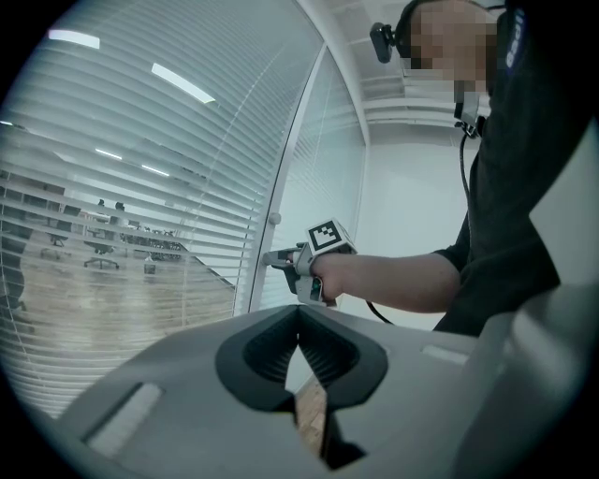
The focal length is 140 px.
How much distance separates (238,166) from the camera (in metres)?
0.274

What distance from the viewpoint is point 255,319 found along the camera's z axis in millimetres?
79

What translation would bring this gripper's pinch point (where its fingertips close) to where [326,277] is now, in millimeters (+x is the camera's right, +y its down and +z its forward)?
(36, 13, 124)

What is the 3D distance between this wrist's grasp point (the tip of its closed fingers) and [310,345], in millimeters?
33

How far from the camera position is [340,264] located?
9.04 inches

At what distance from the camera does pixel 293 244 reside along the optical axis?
47.0 centimetres

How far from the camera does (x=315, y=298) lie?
24.5 cm

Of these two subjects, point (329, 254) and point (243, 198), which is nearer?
point (329, 254)

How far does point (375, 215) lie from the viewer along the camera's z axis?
1077 millimetres

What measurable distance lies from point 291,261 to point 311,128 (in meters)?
0.515

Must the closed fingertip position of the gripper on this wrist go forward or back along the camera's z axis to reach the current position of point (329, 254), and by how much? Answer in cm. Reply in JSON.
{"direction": "forward", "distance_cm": 13.1}

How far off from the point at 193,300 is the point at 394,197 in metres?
1.374

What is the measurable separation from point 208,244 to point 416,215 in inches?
51.81

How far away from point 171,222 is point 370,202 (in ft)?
4.157

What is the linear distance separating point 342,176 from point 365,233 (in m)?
0.549

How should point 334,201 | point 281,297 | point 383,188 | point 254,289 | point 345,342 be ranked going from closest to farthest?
point 345,342, point 254,289, point 281,297, point 334,201, point 383,188

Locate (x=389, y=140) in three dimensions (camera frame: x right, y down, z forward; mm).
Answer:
(915, -1009, 1135)

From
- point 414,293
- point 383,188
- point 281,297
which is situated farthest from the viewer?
point 383,188

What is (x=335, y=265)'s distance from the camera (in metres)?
0.232

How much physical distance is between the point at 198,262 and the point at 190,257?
0.020 m

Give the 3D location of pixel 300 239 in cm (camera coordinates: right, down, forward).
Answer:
(0.1, 0.1, 50.1)

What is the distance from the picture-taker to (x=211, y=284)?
0.873ft

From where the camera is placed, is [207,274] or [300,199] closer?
[207,274]

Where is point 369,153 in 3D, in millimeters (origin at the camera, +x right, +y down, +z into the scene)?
(678, -842, 1194)

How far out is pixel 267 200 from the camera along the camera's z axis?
347 mm

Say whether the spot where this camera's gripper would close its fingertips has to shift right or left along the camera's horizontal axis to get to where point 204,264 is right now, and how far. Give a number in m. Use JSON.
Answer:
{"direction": "left", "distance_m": 0.202}

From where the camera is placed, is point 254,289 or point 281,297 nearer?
point 254,289
